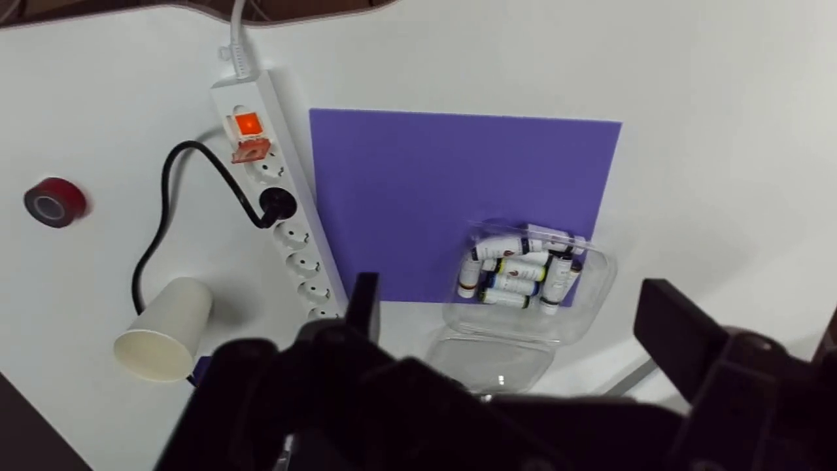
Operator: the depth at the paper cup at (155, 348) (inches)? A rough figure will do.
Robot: 22 in
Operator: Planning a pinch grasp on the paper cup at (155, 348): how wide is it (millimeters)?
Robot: 80 mm
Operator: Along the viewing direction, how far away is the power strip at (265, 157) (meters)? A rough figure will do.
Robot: 0.49 m
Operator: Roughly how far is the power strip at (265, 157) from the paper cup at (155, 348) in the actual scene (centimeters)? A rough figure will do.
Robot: 27 cm
